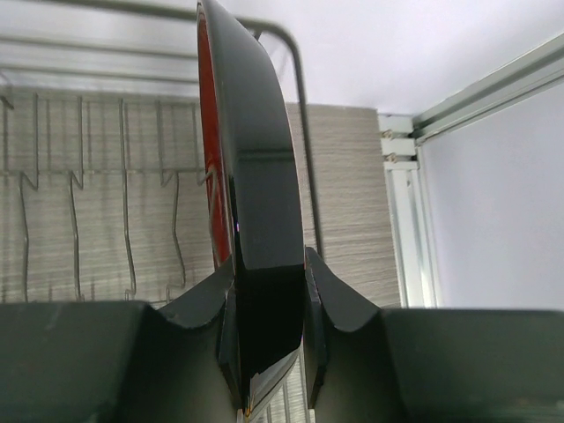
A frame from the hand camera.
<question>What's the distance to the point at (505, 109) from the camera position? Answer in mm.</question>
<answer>356 mm</answer>
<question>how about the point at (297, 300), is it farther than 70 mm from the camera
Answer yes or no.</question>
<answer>Yes</answer>
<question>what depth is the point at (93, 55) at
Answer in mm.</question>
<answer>248 mm</answer>
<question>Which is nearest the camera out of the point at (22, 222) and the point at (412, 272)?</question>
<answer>The point at (22, 222)</answer>
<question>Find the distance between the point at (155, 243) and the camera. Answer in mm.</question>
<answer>299 mm</answer>
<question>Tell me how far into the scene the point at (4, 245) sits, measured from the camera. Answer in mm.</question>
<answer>262 mm</answer>
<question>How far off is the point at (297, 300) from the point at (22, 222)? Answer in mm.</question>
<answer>264 mm</answer>
